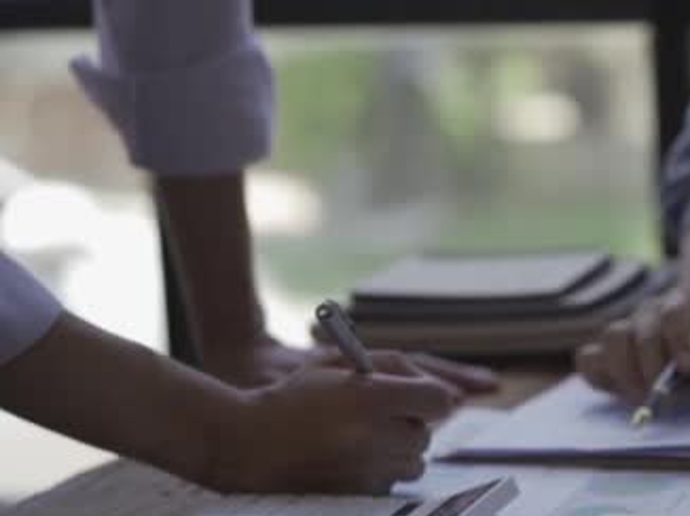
Q: How far back from the lens is the stack of notebook, in cm?
A: 171 centimetres
Q: Where along the depth axis is the shirt cuff seen at [189, 113], counting from the camera, in cm?
A: 160 centimetres
Q: Give me the direct distance from the shirt cuff seen at [189, 113] to the stack of notebook seen at [498, 303]. Give it in cm.
A: 23 centimetres
